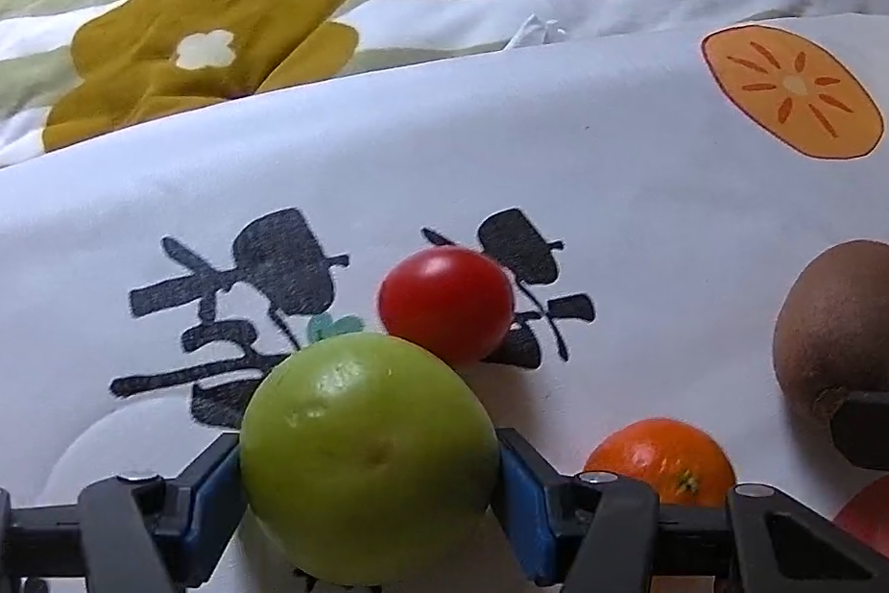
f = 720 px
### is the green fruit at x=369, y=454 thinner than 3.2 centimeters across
no

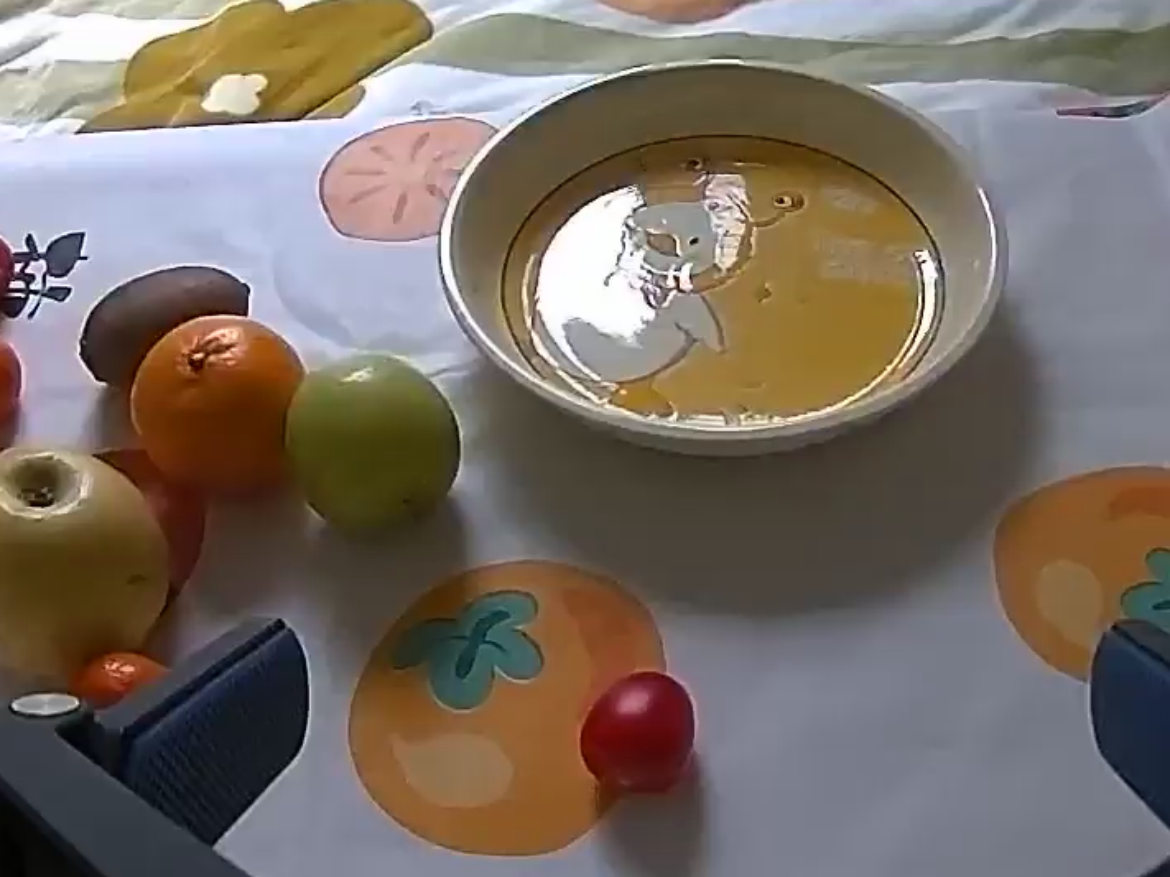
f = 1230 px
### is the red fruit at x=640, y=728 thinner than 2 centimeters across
no

